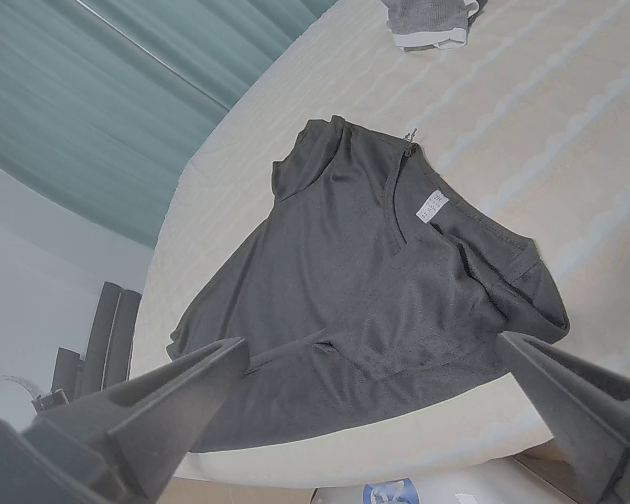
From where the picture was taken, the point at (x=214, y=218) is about 69.6 cm away.
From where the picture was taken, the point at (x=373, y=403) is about 21.4 cm away.
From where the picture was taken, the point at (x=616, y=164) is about 11.6 cm away.
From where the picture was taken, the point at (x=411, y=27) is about 31.3 cm away.
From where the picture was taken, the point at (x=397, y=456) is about 18.9 cm away.
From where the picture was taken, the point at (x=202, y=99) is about 147.6 cm away.
